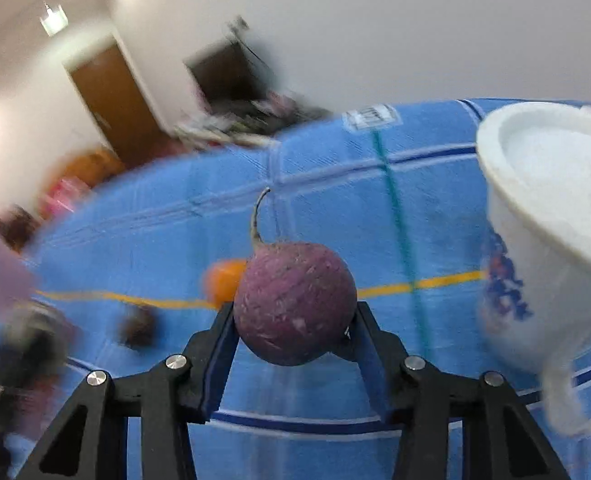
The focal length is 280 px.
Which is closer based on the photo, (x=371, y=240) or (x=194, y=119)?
(x=371, y=240)

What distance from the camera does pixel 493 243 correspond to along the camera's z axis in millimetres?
75

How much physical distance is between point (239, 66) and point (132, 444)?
1706mm

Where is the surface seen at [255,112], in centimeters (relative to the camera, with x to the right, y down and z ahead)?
(-23.5, -74.1, 149.8)

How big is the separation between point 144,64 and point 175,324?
3901mm

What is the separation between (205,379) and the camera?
0.07 metres

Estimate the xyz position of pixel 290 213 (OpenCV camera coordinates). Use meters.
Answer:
(-0.004, -0.018, 0.185)

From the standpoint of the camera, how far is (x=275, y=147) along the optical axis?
0.20 meters

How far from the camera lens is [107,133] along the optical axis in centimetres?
327.0

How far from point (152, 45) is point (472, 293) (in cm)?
341.8

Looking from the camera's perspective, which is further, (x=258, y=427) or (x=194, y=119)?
(x=194, y=119)

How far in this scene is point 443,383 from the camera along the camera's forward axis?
62 millimetres

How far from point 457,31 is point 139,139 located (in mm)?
4309

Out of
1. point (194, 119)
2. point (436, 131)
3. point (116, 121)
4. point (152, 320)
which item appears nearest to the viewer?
point (436, 131)

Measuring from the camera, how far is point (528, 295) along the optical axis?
63 millimetres

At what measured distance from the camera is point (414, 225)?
16.0cm

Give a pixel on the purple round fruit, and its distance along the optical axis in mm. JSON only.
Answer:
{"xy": [295, 303], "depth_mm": 89}

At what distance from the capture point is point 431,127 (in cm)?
15.9
